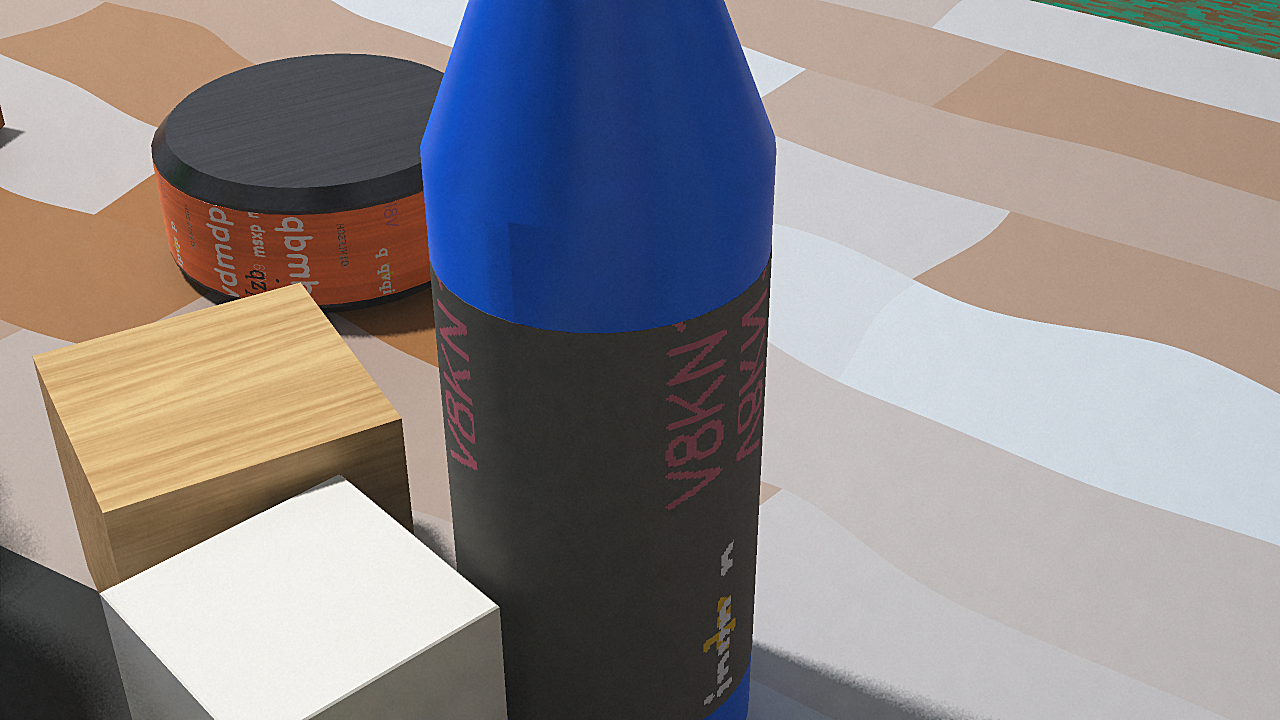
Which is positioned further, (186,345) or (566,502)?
(186,345)

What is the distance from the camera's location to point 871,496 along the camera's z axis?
0.34 m

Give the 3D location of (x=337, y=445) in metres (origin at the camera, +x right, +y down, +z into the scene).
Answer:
(-0.051, 0.014, 0.271)

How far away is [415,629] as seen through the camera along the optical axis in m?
0.24

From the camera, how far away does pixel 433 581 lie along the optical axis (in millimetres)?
251

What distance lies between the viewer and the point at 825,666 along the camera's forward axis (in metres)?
0.30

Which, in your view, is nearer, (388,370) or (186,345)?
(186,345)

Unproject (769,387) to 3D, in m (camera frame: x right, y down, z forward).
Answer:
(0.030, 0.006, 0.370)

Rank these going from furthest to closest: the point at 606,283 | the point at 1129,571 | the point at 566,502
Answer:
the point at 1129,571
the point at 566,502
the point at 606,283

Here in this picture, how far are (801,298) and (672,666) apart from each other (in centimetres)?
16.4

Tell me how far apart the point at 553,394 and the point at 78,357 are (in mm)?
112

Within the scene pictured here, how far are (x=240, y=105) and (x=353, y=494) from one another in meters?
0.18

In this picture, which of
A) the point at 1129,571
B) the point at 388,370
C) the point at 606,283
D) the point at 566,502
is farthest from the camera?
the point at 388,370

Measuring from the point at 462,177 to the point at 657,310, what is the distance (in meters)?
0.03

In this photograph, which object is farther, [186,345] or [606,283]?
[186,345]

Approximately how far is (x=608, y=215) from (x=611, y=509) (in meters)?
0.05

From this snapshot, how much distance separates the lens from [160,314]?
396 mm

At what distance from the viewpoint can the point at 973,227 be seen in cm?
43.1

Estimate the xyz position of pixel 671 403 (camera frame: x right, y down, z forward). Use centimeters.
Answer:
(0.4, 0.6, 22.5)

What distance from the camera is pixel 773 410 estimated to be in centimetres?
36.3

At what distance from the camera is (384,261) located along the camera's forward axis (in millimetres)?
389

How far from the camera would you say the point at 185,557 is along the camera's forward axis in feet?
0.84

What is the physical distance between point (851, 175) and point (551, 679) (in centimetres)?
23.7
